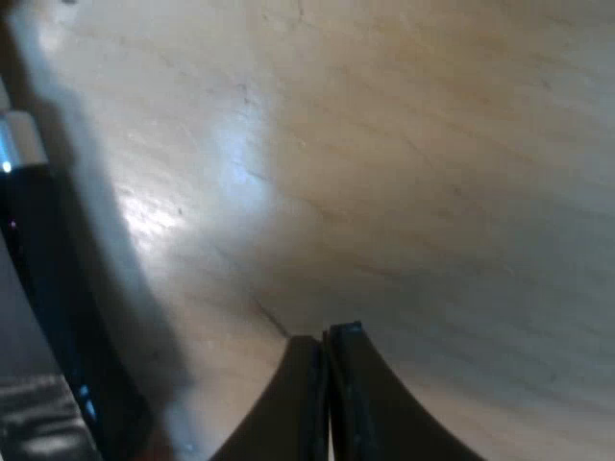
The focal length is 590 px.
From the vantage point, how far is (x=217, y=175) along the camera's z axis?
0.458 ft

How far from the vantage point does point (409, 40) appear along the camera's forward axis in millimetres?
130

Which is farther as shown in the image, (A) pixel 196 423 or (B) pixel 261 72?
(A) pixel 196 423

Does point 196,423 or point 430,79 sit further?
point 196,423

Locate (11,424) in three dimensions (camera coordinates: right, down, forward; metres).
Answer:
(-0.067, 0.040, 0.129)

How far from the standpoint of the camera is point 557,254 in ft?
0.460

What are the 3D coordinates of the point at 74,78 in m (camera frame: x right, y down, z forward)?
(-0.055, -0.037, 0.136)

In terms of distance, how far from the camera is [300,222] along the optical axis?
0.141m

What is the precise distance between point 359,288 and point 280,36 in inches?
2.44

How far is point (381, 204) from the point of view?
13.9cm

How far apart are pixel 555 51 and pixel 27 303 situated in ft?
0.412

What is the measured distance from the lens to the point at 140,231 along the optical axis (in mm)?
144

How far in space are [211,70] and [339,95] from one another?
0.029 m

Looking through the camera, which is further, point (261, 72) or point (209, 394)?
point (209, 394)

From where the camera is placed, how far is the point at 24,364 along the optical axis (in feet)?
0.416

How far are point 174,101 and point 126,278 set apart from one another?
0.045 m

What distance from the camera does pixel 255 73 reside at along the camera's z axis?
133 mm

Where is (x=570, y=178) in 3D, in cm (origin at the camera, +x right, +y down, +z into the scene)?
(5.8, -1.5, 13.6)

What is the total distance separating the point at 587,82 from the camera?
0.131 m

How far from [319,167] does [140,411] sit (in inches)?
2.95

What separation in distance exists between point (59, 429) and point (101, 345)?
0.065ft
